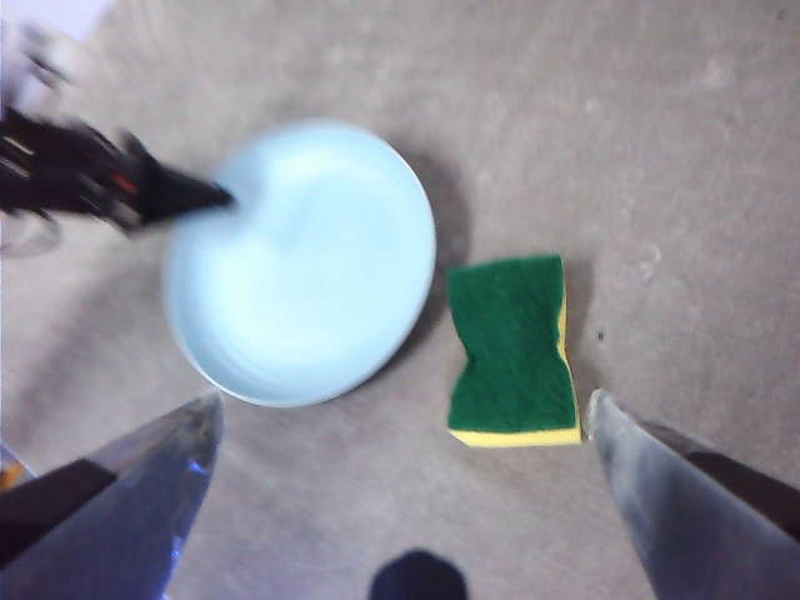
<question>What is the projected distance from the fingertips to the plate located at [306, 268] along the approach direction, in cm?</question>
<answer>About 28.2 cm along the axis.</answer>
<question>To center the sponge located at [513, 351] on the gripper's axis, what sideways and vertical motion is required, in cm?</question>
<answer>You'd move 5.6 cm to the right and 6.3 cm down.</answer>
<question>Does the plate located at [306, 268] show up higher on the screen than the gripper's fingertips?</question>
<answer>Yes.</answer>
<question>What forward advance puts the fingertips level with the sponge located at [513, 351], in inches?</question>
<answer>Close to 6.1 in.</answer>
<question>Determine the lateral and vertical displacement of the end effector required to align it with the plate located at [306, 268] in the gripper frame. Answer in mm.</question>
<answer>The alignment correction needed for the plate located at [306, 268] in the gripper's own frame is 76 mm to the left and 58 mm down.</answer>
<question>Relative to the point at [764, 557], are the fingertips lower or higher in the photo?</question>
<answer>In the photo, the fingertips appear higher than the point at [764, 557].</answer>
